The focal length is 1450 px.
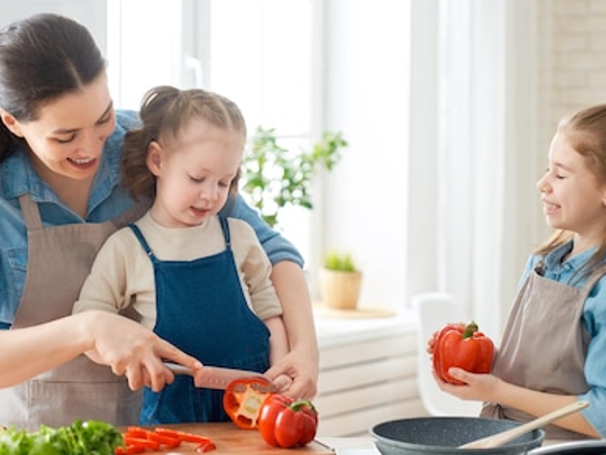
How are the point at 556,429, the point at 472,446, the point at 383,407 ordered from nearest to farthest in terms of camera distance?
the point at 472,446 → the point at 556,429 → the point at 383,407

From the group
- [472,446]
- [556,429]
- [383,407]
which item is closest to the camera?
[472,446]

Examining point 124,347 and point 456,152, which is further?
point 456,152

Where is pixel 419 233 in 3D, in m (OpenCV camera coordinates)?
(0.50, 0.03, 6.26)

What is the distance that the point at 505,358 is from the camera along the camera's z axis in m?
2.96

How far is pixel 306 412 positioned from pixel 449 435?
0.81 feet

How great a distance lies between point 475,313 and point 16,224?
12.2 ft

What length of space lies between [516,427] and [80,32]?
43.0 inches

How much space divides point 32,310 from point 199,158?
17.6 inches

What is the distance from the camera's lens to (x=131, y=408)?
2907mm

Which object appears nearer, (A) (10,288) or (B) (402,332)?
(A) (10,288)

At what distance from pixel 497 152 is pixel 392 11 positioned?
0.76 m

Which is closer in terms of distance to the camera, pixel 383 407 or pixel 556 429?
pixel 556 429

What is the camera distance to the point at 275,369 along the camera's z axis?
282cm

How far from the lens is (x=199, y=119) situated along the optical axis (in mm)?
2849

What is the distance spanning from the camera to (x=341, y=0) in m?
6.33

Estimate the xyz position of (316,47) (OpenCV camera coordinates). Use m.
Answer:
(0.06, -0.79, 6.33)

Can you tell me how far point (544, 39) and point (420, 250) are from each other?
1235 millimetres

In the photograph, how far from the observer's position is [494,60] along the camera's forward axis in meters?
6.31

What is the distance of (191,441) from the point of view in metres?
2.50

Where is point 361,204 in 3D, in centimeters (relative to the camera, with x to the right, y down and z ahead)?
(26, -10, 633)

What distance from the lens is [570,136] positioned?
2.93 metres

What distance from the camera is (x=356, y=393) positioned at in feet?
18.8
